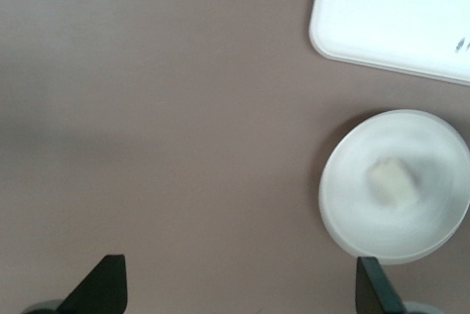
Operator: Distance from the jaw tips to the plate near column 355, row 208 along the approach axis (cm)? Reply in plain English.
Robot: In the gripper's forward direction, the gap from the tips to the plate near column 355, row 208 measures 34.4 cm.
Operator: how much do we shift the wrist sideways to center the fingers on the plate near column 355, row 208
(in cm) Reply in plain English.
Robot: I need to move sideways to line up with the plate near column 355, row 208, and the move is 12.8 cm right.
